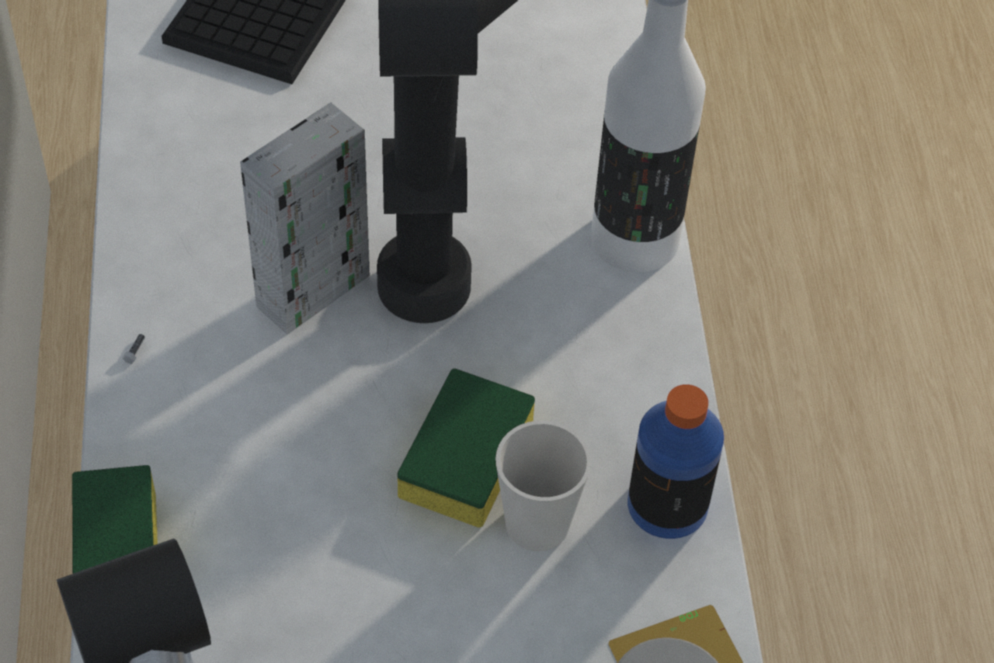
In this image, the depth of the bottle at (675, 464) is roughly 1.4 m.
The distance separating the spot at pixel (505, 85) and the spot at pixel (918, 515) is roughly 1.1 m.
The camera sees the bolt at (133, 349) at a depth of 1.6 m.
Judging by eye, the spot at pixel (505, 85) is 1.8 m from the camera.
Taking depth into account, the spot at pixel (741, 623) and the bolt at (133, 349) are 0.5 m apart.
The actual distance between the box at (307, 216) and the bottle at (675, 464) is close to 0.3 m.
As for the spot at pixel (918, 515) and the box at (307, 216), the farther away is the spot at pixel (918, 515).
The sponge at (462, 447) lies at roughly 1.5 m from the camera.
